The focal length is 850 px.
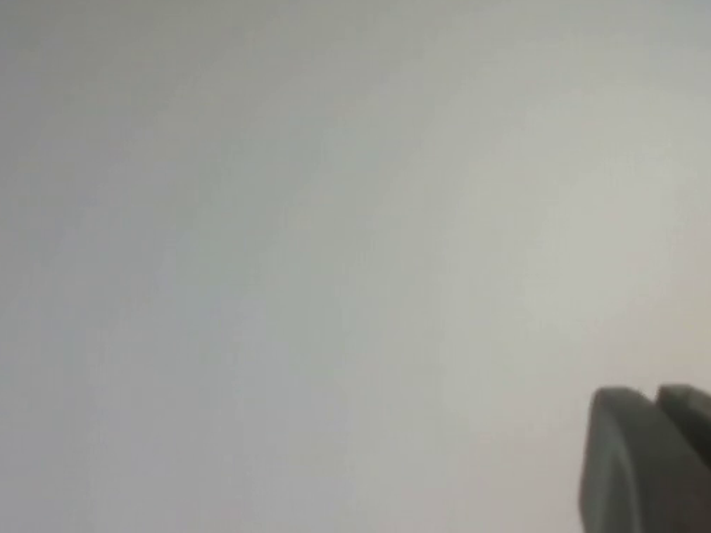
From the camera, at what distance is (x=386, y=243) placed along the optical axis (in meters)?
0.506

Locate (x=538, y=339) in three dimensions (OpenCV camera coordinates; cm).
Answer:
(10.7, 4.3, 50.1)

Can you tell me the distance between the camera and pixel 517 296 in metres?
0.503

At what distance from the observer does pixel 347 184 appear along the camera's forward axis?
50.9 cm

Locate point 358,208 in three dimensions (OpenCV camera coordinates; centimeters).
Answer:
(0.2, -3.5, 50.8)

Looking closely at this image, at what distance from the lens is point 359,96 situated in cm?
51.4

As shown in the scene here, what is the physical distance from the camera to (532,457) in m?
0.497

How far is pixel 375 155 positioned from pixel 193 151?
0.109 metres

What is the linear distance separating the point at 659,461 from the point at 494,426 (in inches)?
16.51

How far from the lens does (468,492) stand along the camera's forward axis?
0.496 m

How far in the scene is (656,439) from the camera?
0.094 m

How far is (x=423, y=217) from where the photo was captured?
50.8cm

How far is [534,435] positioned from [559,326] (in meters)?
0.065

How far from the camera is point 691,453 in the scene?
0.299 feet

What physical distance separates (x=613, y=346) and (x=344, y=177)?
185 mm

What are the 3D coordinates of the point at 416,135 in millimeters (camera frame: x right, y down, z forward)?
(36, -78, 512)
